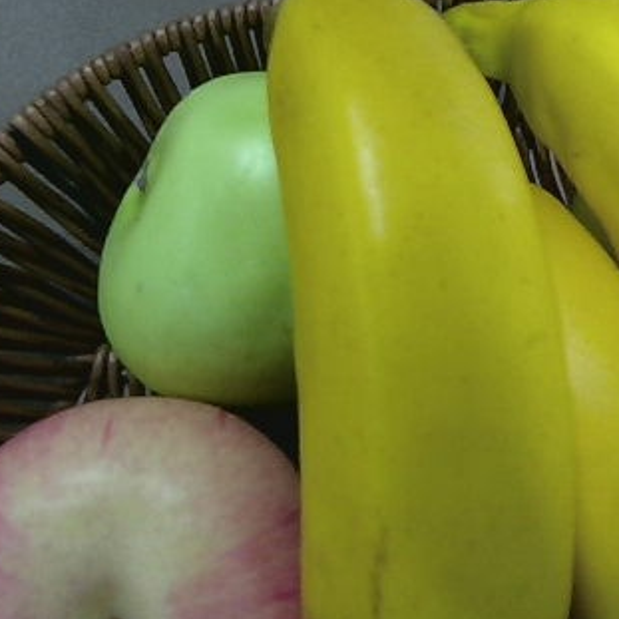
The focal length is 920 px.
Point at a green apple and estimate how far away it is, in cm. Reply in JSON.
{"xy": [196, 259], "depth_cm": 17.8}
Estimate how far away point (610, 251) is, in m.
0.176
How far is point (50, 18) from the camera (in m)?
0.261
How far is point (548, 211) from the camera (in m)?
0.171
